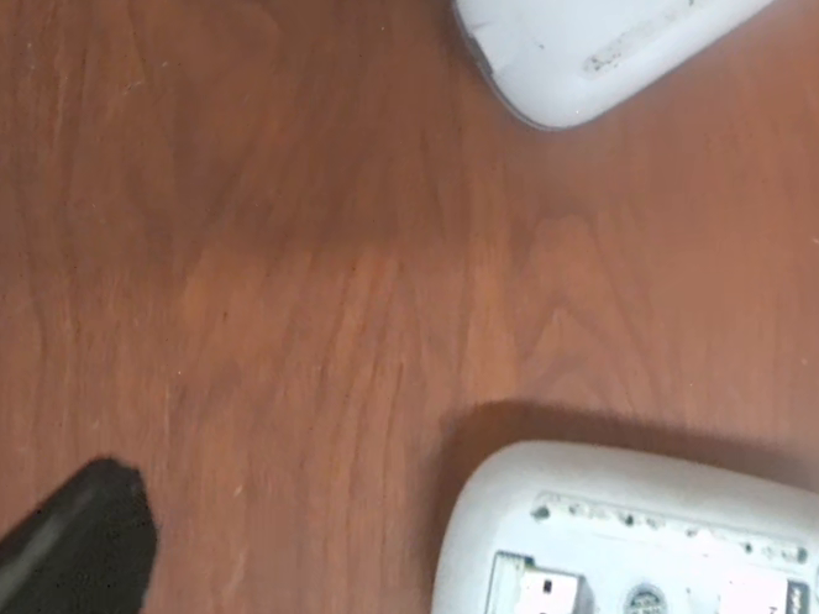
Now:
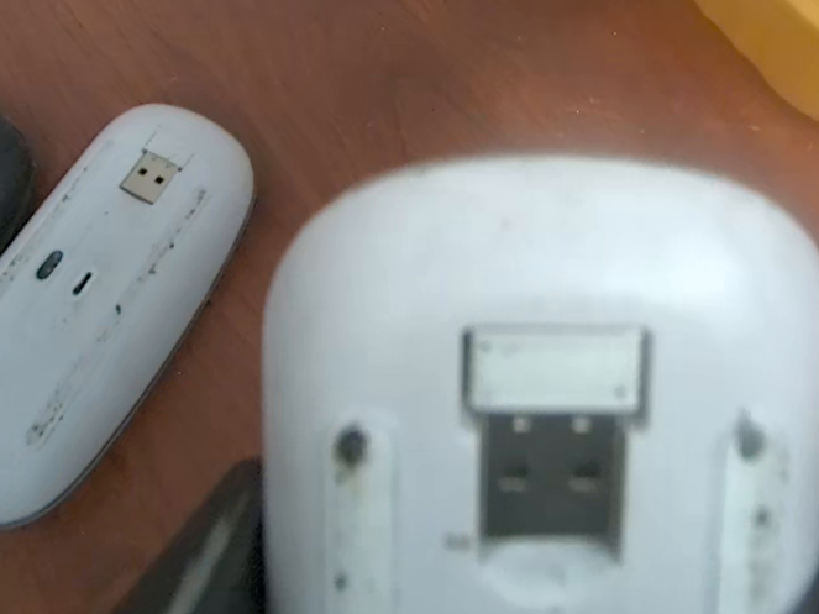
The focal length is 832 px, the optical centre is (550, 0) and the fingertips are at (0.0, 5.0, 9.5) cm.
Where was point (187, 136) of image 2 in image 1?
out of view
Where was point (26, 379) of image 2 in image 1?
[598, 10]
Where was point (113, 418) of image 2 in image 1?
[640, 90]
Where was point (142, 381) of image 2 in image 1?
[671, 73]
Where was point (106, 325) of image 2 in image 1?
[677, 8]
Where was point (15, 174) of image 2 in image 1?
out of view
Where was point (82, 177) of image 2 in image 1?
out of view
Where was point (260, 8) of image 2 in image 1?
out of view
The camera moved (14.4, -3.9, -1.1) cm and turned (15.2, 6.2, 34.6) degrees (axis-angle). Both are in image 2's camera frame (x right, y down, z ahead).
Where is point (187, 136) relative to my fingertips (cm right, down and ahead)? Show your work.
Match in image 1: out of view, so can't triangulate
Depth ~ 25.6 cm
Right of the camera ~ -11.2 cm
Down from the camera ~ 3.9 cm
From the fingertips = (right, down, depth) - fingertips = (-11.2, 3.9, 25.6) - (0.0, 5.0, 9.5) = (-11.2, -1.1, 16.1) cm
Is that point where the fingertips would close? no
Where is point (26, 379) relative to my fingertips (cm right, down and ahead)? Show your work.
Match in image 1: (598, 10)
Lens distortion: small
Corrected for the turn = (598, 10) rotated by (-15.2, -6.2, -34.6) degrees = (577, 220)
Parallax in x = 577 - 26 = 551 px
Pixels from centre = 577 - 550 = 27 px
Depth = (focal length * move right - pixels from centre * move ahead) / parallax = (832 * 14.4 - 27 * (-1.1)) / 551 = (11980.8 - (-29.7)) / 551 = 12010.5 / 551 = 21.8 cm
Right of the camera ~ -13.7 cm
Down from the camera ~ 9.3 cm
From the fingertips = (right, down, depth) - fingertips = (-13.7, 9.3, 21.8) - (0.0, 5.0, 9.5) = (-13.7, 4.3, 12.3) cm
Is that point where the fingertips would close? no
